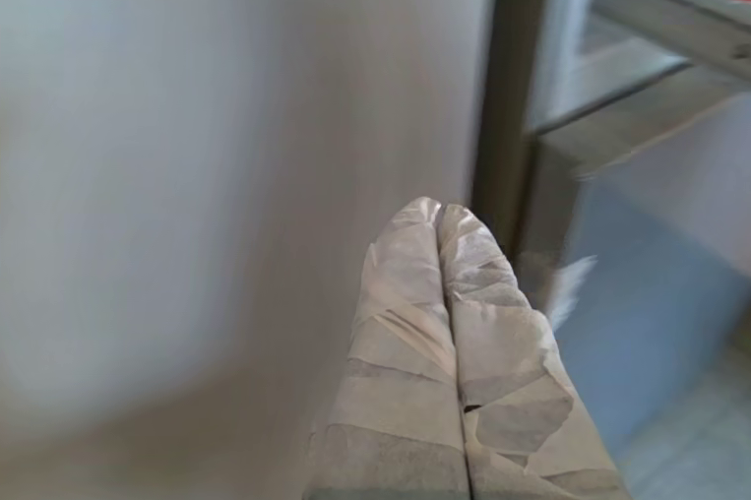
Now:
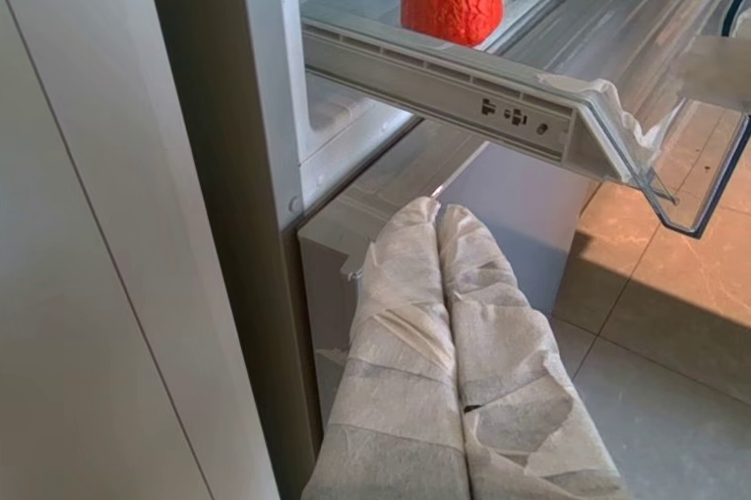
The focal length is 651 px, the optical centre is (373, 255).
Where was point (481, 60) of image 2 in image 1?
[747, 10]
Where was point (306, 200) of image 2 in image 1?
[554, 113]
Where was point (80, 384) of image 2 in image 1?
[358, 202]
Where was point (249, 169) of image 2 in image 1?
[519, 72]
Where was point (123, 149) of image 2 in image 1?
[445, 23]
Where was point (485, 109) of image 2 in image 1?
[737, 55]
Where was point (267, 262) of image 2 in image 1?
[506, 159]
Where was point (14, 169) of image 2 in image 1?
[380, 14]
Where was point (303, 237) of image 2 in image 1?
[544, 143]
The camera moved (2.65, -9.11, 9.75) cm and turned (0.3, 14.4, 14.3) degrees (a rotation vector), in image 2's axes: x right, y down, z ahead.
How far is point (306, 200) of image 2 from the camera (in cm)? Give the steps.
In image 1: (554, 113)
Lens distortion: small
Corrected for the turn = (554, 113) rotated by (-0.3, -14.4, -14.3) degrees = (349, 102)
Shift in y = 102 − 200 = -98 px
Pixels from centre = 102 − 255 = -153 px
Depth = (focal length × move down − pixels from centre × move ahead) / shift = (651 × (-9.11) − (-153) × 9.75) / (-98) = (-5930.61 − (-1491.75)) / (-98) = -4438.86 / (-98) = 45.3 cm
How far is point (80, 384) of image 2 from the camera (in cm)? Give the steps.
In image 1: (358, 202)
Lens distortion: small
Corrected for the turn = (358, 202) rotated by (-0.3, -14.4, -14.3) degrees = (179, 230)
Shift in y = 230 − 384 = -154 px
Pixels from centre = 230 − 255 = -25 px
Depth = (focal length × move down − pixels from centre × move ahead) / shift = (651 × (-9.11) − (-25) × 9.75) / (-154) = (-5930.61 − (-243.75)) / (-154) = -5686.86 / (-154) = 36.9 cm
